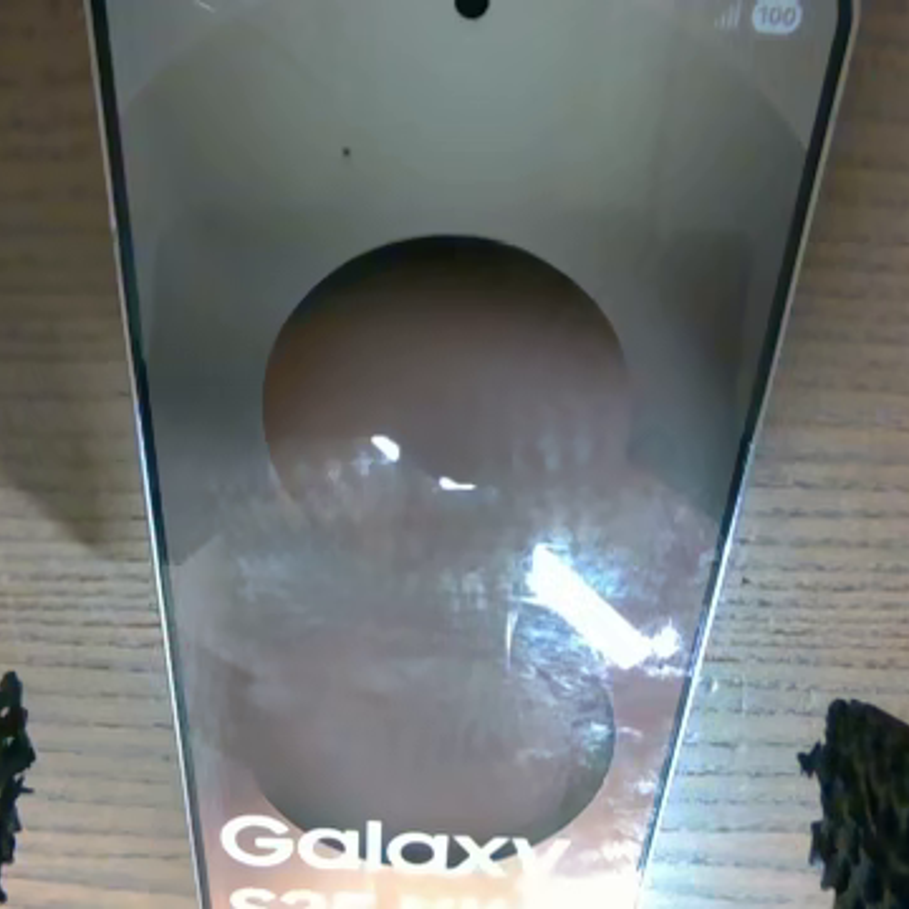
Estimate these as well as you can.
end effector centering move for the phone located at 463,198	Right 4 mm / up 56 mm
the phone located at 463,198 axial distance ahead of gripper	33 mm
